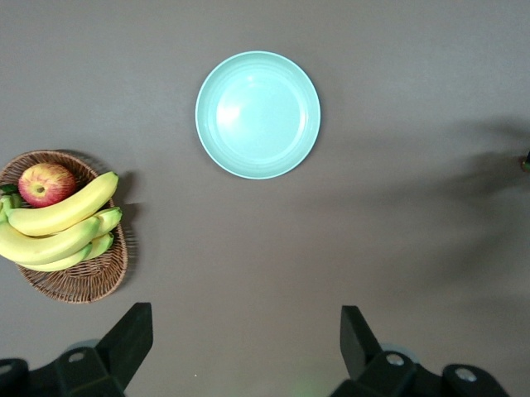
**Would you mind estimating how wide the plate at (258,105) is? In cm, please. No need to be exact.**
20 cm.

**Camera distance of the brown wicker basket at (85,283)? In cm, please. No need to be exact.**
59 cm.

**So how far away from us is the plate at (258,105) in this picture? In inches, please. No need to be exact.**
21 in.

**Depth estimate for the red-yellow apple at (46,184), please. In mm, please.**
491 mm.

